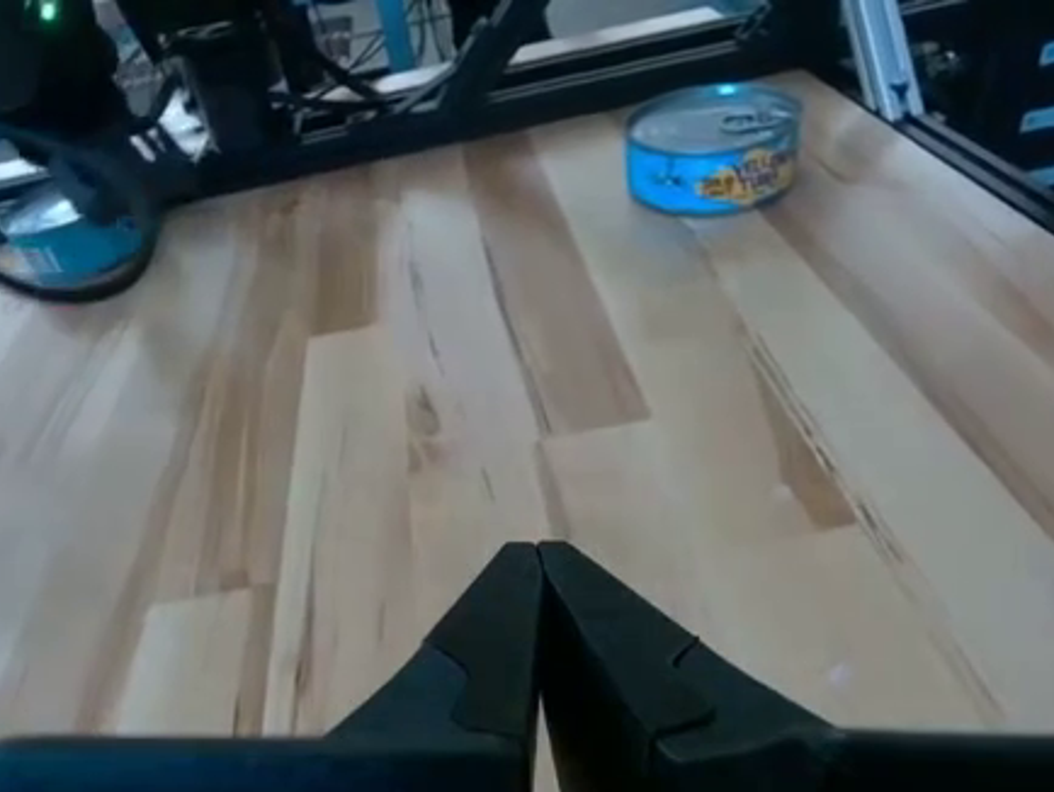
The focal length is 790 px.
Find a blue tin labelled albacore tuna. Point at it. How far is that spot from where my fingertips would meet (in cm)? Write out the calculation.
Where the fingertips would meet: at (544, 582), depth ≈ 11.0 cm
Blue tin labelled albacore tuna: at (717, 132), depth ≈ 37.5 cm
Ahead = object depth − fingertip depth = 37.5 − 11.0 = 26.5 cm
Right of the fingertips ≈ 10.8 cm
Down from the fingertips ≈ -16.9 cm
Straight-line distance = √(ahead² + right² + down²) = √(26.5² + 10.8² + (-16.9)²) = 33.2 cm
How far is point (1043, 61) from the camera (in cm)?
51.2
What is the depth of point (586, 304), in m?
0.342
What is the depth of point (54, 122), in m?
0.333
